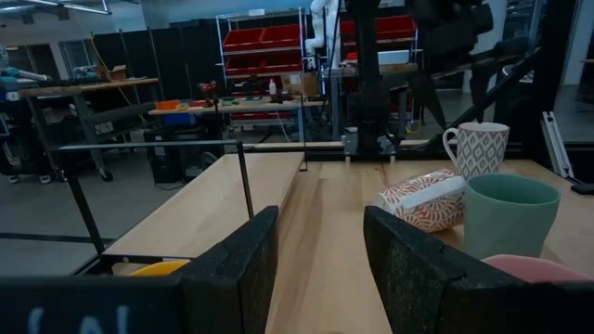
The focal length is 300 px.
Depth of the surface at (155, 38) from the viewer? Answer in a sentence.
The camera sees the surface at (155, 38) at a depth of 3.99 m.
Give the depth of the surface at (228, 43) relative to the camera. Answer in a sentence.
The z-distance from the camera to the surface at (228, 43) is 3.71 m.
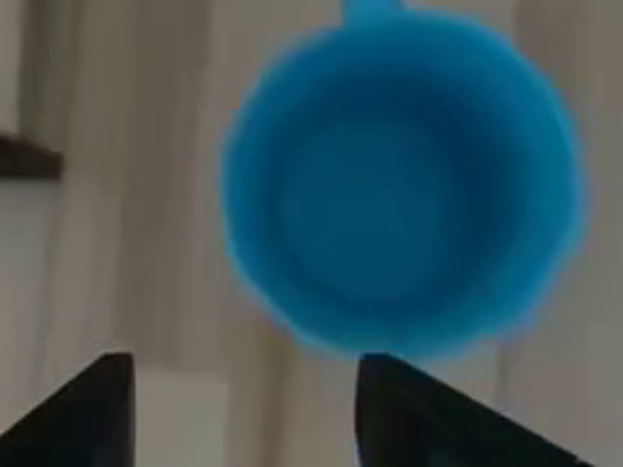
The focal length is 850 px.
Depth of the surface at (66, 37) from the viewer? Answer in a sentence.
The camera sees the surface at (66, 37) at a depth of 0.31 m.
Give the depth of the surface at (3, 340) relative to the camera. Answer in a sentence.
The z-distance from the camera to the surface at (3, 340) is 0.31 m.
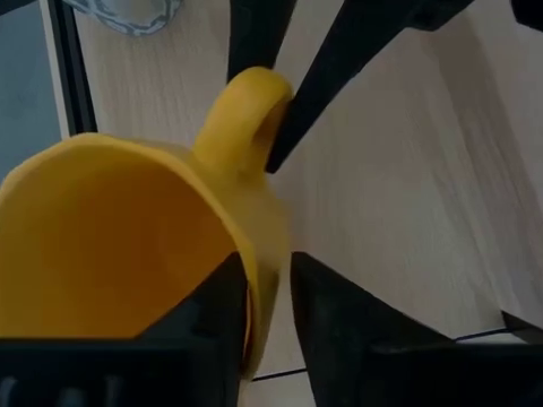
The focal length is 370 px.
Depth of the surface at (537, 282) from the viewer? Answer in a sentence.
The camera sees the surface at (537, 282) at a depth of 0.23 m.
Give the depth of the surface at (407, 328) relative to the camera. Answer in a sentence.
The z-distance from the camera to the surface at (407, 328) is 0.06 m.
